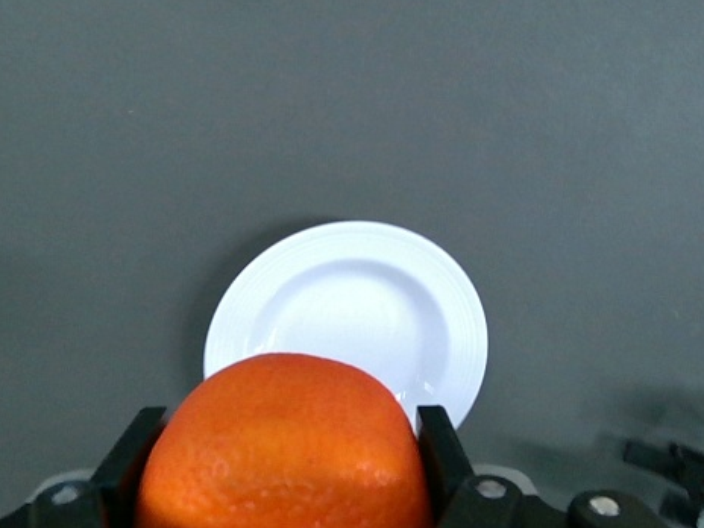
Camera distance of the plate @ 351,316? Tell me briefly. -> The plate @ 351,316 appears at a camera distance of 46.1cm.
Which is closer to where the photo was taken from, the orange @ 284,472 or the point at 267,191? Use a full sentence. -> Looking at the orange @ 284,472 and the point at 267,191, what sits nearer the lens is the orange @ 284,472.
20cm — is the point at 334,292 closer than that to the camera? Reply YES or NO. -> NO.
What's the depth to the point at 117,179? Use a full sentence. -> The distance from the camera to the point at 117,179 is 41.5cm.
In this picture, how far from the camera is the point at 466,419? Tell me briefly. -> The depth at the point at 466,419 is 52.2cm.
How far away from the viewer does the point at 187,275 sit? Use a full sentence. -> The distance between the lens and the point at 187,275 is 44.4cm.
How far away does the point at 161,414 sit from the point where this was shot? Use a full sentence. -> In this image, the depth of the point at 161,414 is roughly 15.2cm.
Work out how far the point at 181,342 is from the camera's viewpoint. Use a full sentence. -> The z-distance from the camera to the point at 181,342 is 45.9cm.
